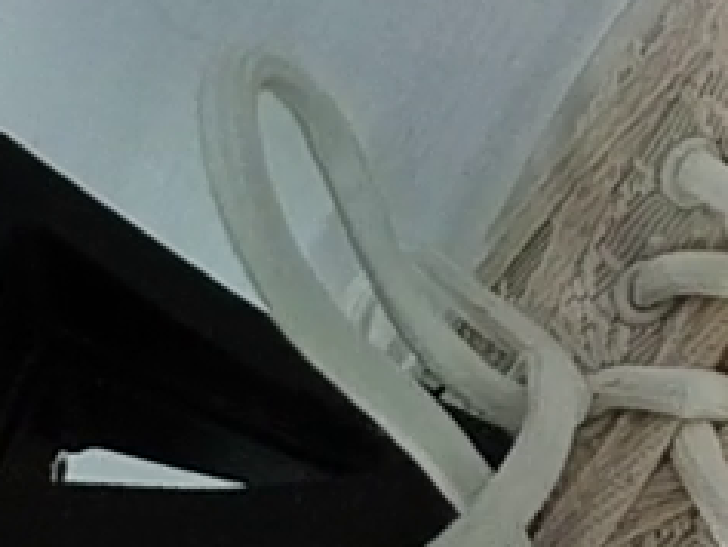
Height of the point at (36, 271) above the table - 10.3 centimetres
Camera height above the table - 17.1 centimetres
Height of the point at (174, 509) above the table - 10.5 centimetres
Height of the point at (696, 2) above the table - 4.8 centimetres
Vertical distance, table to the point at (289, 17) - 0.0 centimetres
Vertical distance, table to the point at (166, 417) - 8.8 centimetres
